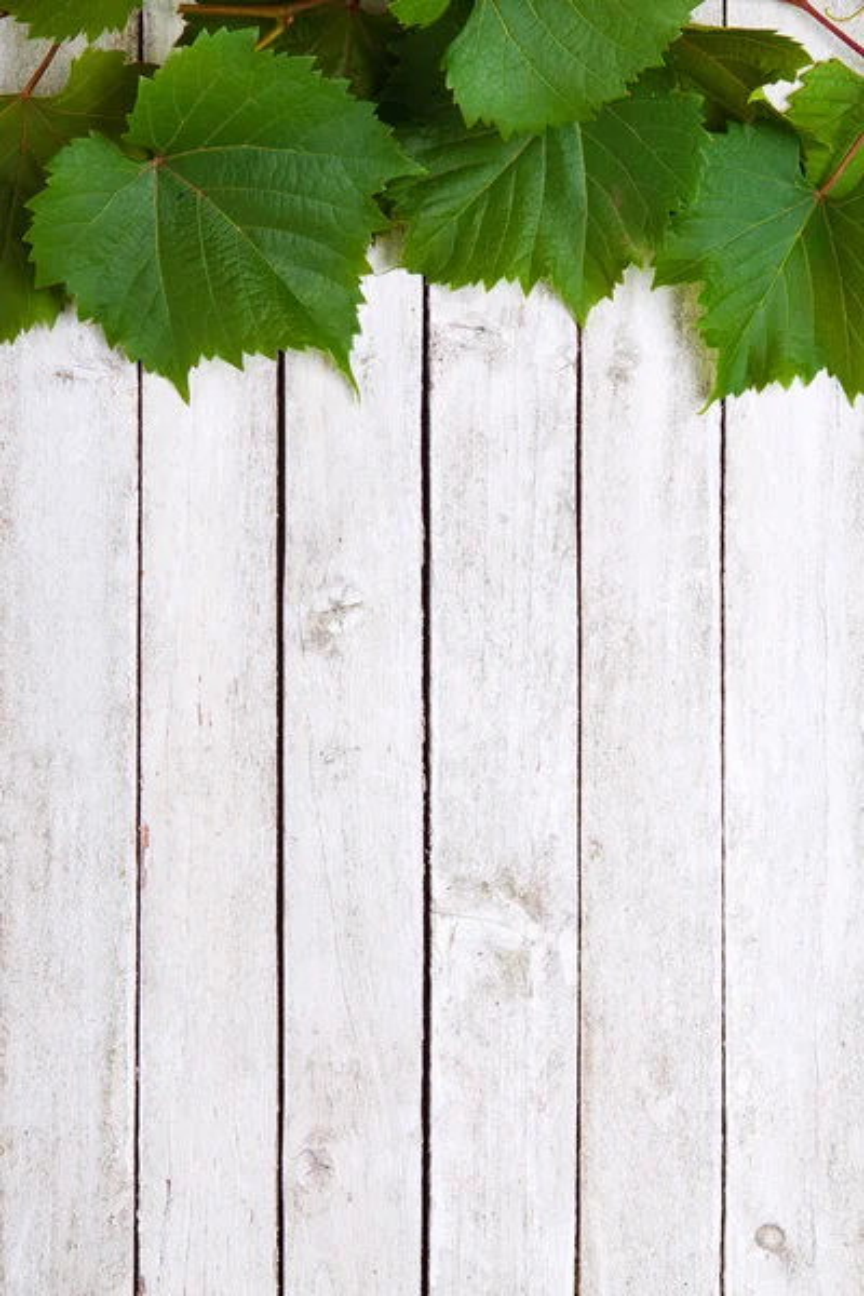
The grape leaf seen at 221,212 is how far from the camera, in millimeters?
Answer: About 719 mm from the camera.
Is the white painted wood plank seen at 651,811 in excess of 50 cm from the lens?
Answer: Yes.
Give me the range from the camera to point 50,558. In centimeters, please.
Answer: Depth: 77.2 cm.
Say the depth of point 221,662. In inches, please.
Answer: 30.7 in.
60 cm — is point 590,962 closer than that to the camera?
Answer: No.
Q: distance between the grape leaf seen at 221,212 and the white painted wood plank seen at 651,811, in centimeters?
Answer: It's about 27.6 cm.
